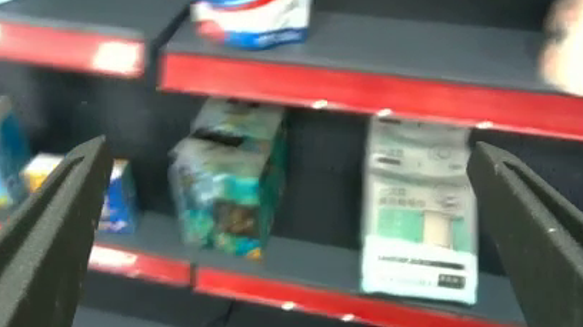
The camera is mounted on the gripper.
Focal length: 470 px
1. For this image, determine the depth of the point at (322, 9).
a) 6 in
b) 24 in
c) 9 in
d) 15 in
b
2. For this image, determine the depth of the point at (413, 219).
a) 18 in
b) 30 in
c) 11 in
b
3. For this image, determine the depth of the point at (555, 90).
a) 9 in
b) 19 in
b
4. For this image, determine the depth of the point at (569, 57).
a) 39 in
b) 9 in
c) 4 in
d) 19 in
d
